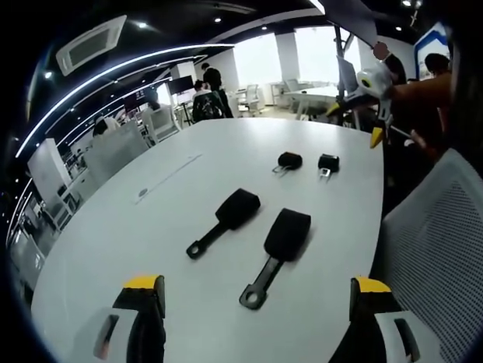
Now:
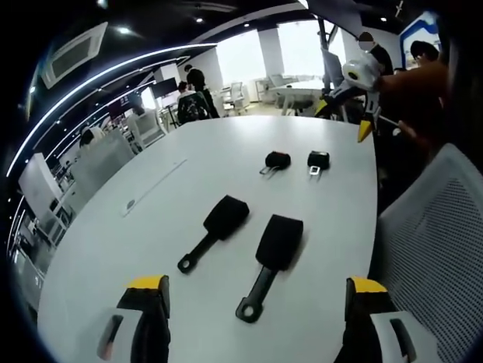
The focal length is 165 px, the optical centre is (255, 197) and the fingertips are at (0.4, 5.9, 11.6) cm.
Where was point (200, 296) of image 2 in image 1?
[206, 281]
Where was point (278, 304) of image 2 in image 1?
[283, 293]
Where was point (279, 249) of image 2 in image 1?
[286, 241]
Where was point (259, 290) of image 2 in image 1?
[264, 279]
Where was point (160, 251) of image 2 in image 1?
[170, 238]
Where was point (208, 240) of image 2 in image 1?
[219, 229]
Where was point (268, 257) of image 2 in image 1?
[276, 248]
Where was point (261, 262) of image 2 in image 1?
[269, 252]
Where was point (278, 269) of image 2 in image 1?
[284, 259]
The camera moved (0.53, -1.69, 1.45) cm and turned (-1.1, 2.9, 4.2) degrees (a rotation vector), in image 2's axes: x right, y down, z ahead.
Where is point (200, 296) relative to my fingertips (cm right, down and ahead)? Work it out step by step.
In image 1: (206, 281)
Lens distortion: too large to triangulate
Depth by eye ≈ 19.9 cm
Right of the camera ≈ -8.1 cm
Down from the camera ≈ 14.4 cm
From the fingertips = (right, down, depth) − fingertips = (-8.1, 14.4, 19.9) − (0.4, 5.9, 11.6) = (-8.5, 8.5, 8.3) cm
Between the fingers? no
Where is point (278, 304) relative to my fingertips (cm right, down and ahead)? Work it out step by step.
In image 1: (283, 293)
Lens distortion: too large to triangulate
Depth by eye ≈ 17.7 cm
Right of the camera ≈ 2.9 cm
Down from the camera ≈ 13.6 cm
From the fingertips = (right, down, depth) − fingertips = (2.9, 13.6, 17.7) − (0.4, 5.9, 11.6) = (2.5, 7.7, 6.1) cm
Between the fingers? no
